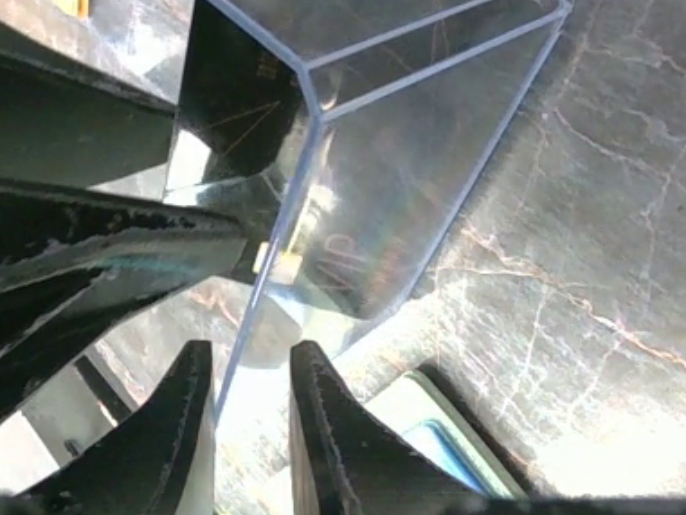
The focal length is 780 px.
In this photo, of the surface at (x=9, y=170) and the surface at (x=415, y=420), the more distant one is the surface at (x=415, y=420).
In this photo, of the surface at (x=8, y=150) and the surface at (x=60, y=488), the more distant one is the surface at (x=8, y=150).
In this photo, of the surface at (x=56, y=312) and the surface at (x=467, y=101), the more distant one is the surface at (x=467, y=101).
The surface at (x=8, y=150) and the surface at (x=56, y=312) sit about 31mm from each other.
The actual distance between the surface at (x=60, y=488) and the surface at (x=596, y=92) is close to 106mm.
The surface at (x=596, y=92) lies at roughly 136mm from the camera.
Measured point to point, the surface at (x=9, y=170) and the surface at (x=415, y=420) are 114mm apart.
